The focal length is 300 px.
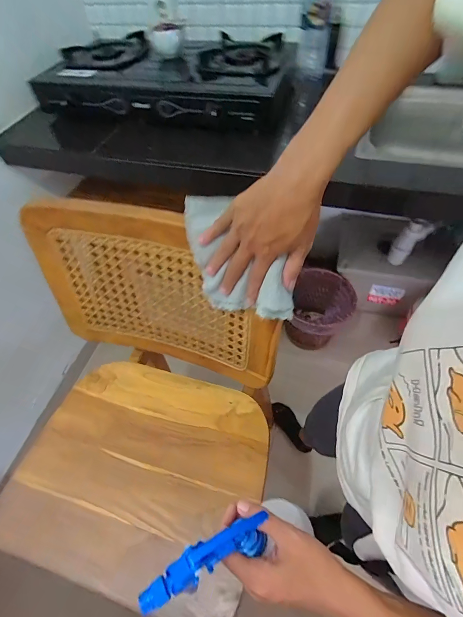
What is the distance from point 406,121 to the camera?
2.712ft

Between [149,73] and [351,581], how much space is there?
1096 millimetres

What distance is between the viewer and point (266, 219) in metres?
0.277

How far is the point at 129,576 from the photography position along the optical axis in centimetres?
45.5

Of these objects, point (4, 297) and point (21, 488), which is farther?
point (4, 297)

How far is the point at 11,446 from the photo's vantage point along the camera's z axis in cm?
88.0

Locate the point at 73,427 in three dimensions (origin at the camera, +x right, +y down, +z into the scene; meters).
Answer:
(-0.308, 0.232, 0.595)

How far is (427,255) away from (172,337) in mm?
987

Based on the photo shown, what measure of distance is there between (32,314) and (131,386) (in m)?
0.561

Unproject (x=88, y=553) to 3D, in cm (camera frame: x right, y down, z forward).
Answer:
(-22.5, 38.5, 47.7)

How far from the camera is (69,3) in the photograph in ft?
3.397

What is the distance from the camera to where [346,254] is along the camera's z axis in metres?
1.462

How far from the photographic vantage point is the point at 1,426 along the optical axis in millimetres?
877

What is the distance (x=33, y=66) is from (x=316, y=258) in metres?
1.434

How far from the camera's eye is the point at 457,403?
0.167 meters

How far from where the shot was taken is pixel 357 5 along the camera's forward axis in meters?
0.840

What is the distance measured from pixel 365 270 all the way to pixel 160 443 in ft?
3.181

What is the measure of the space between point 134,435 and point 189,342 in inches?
9.60

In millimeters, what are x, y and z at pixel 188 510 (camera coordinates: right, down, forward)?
(-72, 336, 504)

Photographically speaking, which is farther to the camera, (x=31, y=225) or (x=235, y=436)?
(x=235, y=436)

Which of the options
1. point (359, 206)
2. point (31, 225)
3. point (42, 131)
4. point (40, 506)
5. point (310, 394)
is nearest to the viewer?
point (31, 225)

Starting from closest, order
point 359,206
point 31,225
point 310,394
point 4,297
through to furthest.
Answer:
1. point 31,225
2. point 359,206
3. point 4,297
4. point 310,394

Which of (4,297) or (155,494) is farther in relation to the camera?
(4,297)
